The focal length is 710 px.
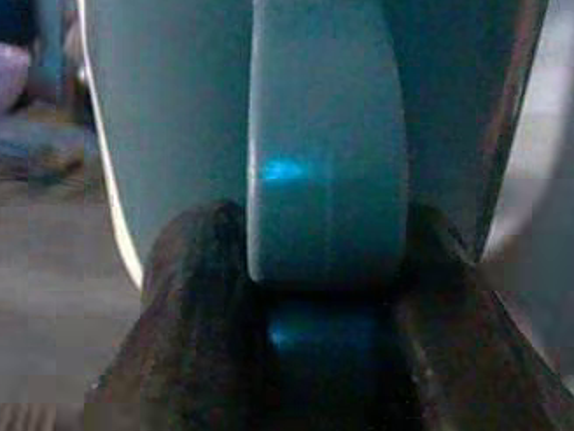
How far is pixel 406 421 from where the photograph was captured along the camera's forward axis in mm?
68

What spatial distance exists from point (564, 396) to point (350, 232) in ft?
0.079

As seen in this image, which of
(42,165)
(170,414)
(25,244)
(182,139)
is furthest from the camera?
(42,165)

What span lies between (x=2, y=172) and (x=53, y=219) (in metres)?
0.101

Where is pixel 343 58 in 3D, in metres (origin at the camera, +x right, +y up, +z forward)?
(0.006, 0.017, 0.077)

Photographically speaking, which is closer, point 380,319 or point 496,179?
point 380,319

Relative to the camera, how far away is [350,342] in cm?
7.5

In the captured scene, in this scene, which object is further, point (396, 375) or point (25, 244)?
point (25, 244)

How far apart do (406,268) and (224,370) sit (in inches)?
0.92

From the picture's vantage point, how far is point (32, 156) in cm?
57.9

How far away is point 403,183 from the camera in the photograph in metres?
0.070

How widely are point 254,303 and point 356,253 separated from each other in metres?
0.013

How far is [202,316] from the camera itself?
69 mm

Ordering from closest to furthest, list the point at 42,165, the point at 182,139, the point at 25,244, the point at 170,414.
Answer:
the point at 170,414
the point at 182,139
the point at 25,244
the point at 42,165

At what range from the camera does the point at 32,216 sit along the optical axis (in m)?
0.484

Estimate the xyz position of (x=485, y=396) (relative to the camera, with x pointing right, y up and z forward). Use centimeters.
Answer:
(1.7, -1.6, 6.3)

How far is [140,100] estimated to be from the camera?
4.26 inches

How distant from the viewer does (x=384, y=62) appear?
77 mm

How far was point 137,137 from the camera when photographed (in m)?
0.114

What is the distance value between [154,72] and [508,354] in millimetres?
64

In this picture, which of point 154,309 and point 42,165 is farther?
point 42,165

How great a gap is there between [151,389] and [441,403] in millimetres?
25

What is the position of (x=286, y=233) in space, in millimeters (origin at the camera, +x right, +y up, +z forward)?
(0, -2, 70)
